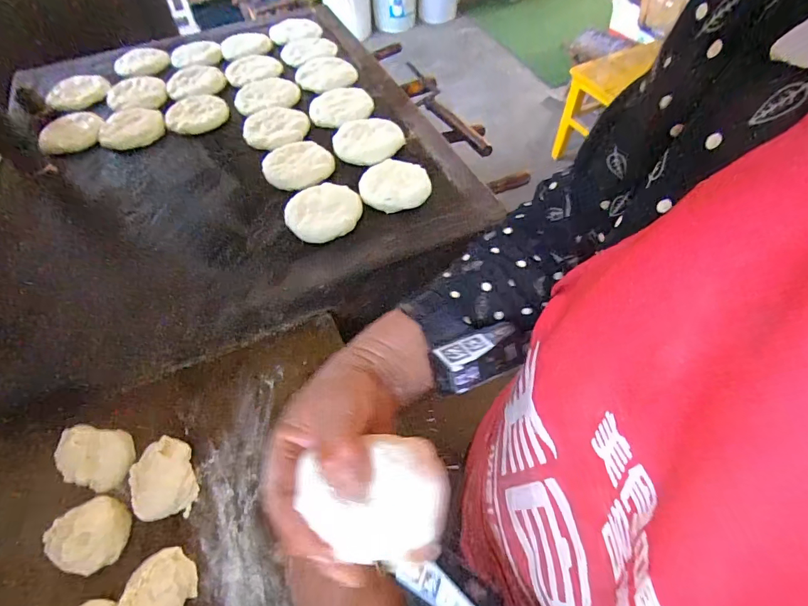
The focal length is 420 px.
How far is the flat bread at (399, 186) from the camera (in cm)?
69.8
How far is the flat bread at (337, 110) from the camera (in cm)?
82.8
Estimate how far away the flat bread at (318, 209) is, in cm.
66.3
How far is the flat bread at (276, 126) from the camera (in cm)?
79.6
